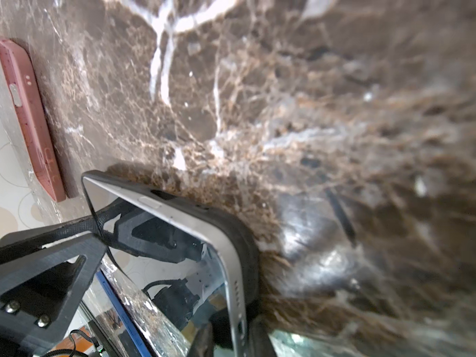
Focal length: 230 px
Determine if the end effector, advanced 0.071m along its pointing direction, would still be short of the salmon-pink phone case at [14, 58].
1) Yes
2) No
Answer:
1) Yes
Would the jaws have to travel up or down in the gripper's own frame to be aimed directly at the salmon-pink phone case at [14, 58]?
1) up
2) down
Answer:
1) up
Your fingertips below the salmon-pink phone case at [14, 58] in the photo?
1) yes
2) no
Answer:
1) yes
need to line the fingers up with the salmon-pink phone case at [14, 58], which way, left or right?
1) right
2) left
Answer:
2) left
